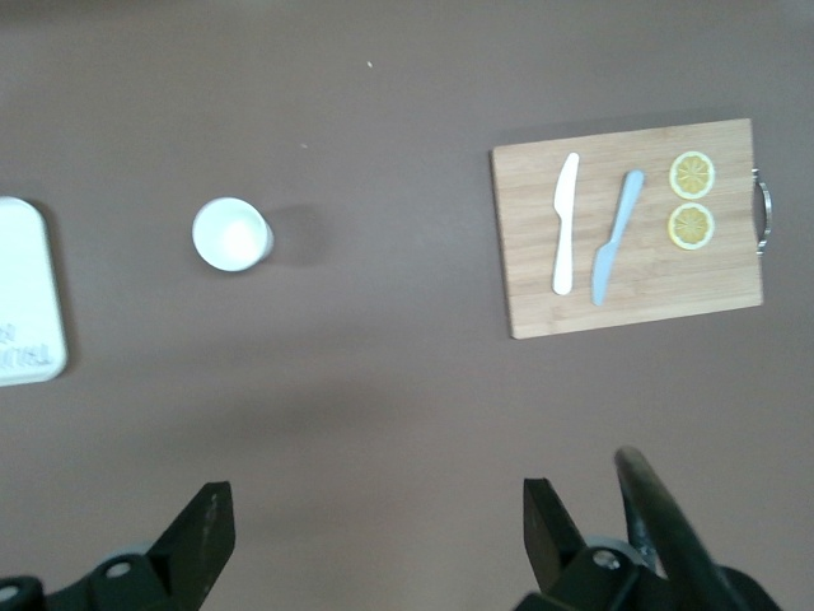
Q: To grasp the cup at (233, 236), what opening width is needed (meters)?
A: 0.077 meters.
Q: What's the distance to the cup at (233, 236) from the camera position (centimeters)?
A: 55.0 centimeters.
